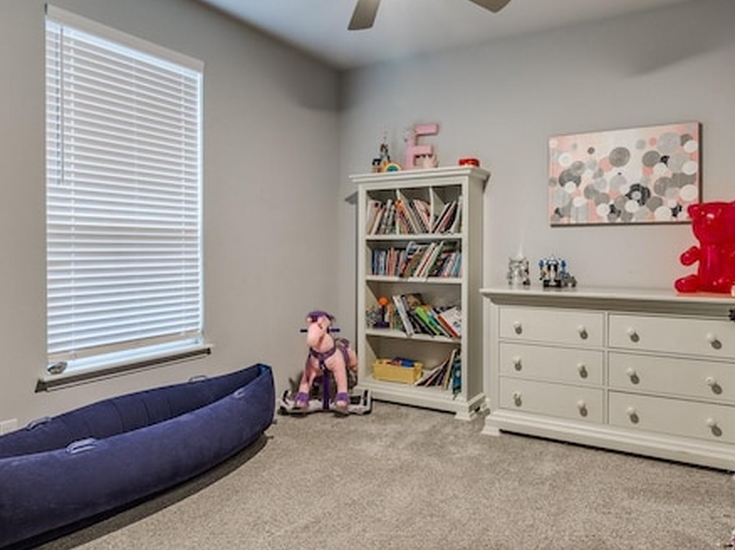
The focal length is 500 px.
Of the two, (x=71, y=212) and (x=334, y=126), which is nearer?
(x=71, y=212)

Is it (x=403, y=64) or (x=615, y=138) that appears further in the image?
(x=403, y=64)

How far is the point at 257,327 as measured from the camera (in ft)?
11.2

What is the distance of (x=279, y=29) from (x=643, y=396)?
3.09m

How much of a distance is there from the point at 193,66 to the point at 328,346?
1878mm

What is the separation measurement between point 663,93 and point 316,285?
8.74ft

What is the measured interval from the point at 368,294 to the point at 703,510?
2.39 metres

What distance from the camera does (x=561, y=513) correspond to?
2022 millimetres

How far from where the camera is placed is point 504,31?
124 inches

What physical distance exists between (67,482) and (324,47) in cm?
296

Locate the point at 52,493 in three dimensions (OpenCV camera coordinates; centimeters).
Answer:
(-109, 76, 190)

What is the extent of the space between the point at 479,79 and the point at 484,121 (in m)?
0.30

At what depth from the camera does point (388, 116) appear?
3.81 meters

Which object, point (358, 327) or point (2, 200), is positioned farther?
point (358, 327)

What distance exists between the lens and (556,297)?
2.67m

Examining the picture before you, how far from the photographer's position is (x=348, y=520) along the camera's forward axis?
6.77ft

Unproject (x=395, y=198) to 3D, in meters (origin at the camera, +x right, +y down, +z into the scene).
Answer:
(0.22, -0.57, 3.71)

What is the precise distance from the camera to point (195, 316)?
3057mm

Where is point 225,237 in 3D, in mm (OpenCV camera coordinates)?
(-863, -239, 3193)

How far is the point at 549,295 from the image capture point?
267cm

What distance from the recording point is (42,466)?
190cm

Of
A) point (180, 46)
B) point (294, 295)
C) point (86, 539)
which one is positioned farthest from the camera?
point (294, 295)

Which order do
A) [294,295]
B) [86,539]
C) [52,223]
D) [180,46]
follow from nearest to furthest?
[86,539] < [52,223] < [180,46] < [294,295]
